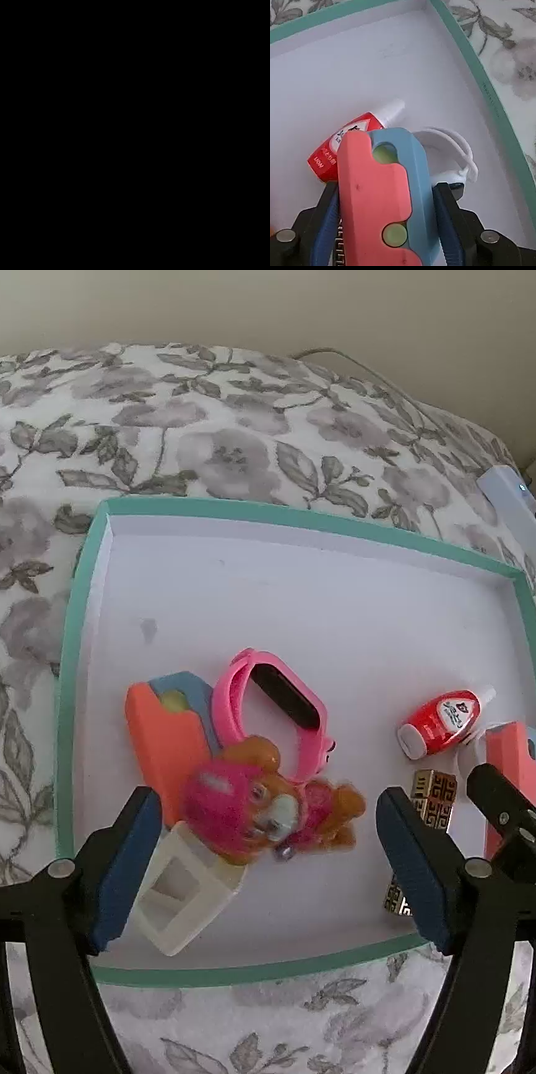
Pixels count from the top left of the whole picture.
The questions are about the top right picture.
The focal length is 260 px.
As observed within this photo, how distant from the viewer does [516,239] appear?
0.476 ft

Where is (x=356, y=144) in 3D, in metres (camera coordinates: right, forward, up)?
(-0.020, 0.111, -0.005)

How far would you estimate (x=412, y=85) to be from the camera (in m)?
0.184

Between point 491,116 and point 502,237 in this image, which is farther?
point 491,116

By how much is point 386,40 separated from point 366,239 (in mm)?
156

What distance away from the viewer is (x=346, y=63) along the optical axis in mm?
193

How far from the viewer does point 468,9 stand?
20.9 centimetres

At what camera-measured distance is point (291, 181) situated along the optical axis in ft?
0.540

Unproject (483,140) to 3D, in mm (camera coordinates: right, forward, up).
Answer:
(55, 167, -5)

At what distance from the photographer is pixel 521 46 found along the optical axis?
194mm

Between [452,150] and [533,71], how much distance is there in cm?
10.6

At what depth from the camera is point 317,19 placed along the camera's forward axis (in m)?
0.183

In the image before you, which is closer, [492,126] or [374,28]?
[492,126]

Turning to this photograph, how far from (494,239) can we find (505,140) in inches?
3.52

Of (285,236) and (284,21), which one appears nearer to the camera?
(285,236)

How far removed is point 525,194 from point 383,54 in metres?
0.144

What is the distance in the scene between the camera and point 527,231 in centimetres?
14.3
